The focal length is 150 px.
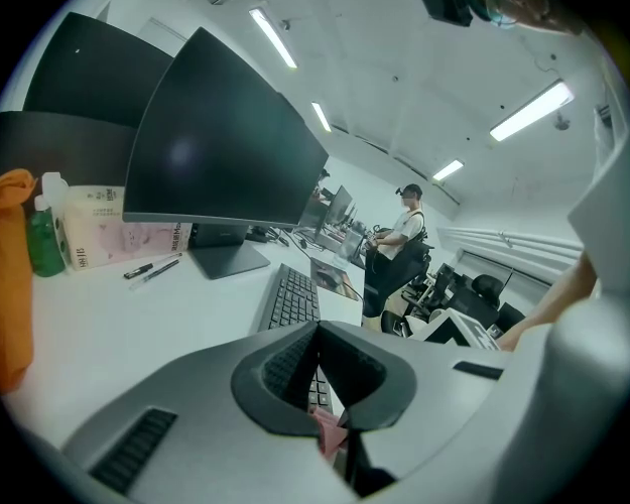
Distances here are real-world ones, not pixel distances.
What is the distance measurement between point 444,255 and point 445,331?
568.5 centimetres

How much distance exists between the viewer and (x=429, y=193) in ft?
13.463

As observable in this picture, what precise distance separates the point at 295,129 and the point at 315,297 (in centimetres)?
46.5

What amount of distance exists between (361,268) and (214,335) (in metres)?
0.911

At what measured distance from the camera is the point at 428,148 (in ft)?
9.383

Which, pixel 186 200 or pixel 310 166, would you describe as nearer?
pixel 186 200

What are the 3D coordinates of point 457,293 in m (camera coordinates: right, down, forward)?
(1.300, 0.391, 1.075)

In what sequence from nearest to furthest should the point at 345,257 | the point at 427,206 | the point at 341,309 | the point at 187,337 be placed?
the point at 187,337 < the point at 341,309 < the point at 345,257 < the point at 427,206

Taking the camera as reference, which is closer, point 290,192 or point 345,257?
point 290,192

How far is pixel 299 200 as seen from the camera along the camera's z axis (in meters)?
0.543

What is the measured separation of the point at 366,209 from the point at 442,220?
8.583ft

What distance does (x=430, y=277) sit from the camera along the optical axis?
10.177 feet

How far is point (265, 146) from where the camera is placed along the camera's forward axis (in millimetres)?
303

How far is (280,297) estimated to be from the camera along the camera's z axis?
342mm

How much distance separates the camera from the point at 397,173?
13.934ft

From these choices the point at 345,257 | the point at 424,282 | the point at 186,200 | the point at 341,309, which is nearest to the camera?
the point at 186,200

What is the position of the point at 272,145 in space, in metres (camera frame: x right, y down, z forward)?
(-0.102, -0.255, 0.315)

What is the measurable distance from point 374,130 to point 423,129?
59.40 inches

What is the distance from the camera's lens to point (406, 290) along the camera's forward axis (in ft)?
11.705

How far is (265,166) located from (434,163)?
16.548 feet

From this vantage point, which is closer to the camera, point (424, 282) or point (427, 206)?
point (424, 282)

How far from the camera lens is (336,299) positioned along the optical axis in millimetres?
487

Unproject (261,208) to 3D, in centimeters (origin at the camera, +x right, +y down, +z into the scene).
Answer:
(-14.9, -12.2, 40.3)
